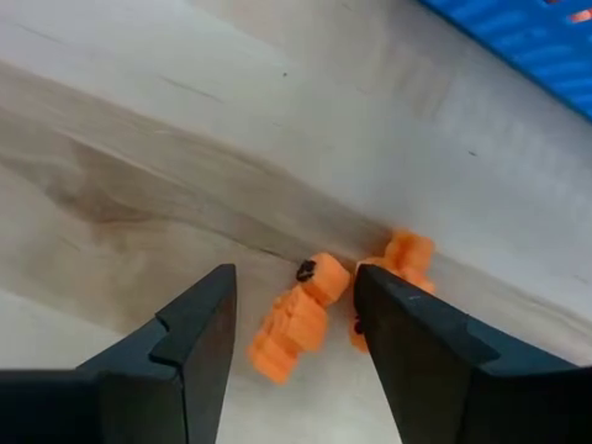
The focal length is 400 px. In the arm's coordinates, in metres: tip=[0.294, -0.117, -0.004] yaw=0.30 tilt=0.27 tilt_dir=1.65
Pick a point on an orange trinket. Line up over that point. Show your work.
Orange trinket: pixel (296, 323)
Where the gripper would land: (308, 287)
Error right in the image ≈ -0.004 m
Error up in the image ≈ -0.007 m
Image right, in the arm's axes = (cos(yaw), sin(yaw)) = (cos(0.30), sin(0.30)) = (0.955, 0.296)
Image up, in the arm's axes = (-sin(yaw), cos(yaw)) = (-0.296, 0.955)
Move = error right · image right + error up · image up = -0.004 · (0.955, 0.296) + (-0.007) · (-0.296, 0.955) = (-0.002, -0.008) m
New position = tip + move = (0.294, -0.117) + (-0.002, -0.008) = (0.292, -0.125) m
Distance to move = √((-0.002)² + (-0.008)²) = 0.008 m
Lined up to begin with (within 0.02 m)? 0.008 < 0.02, so yes
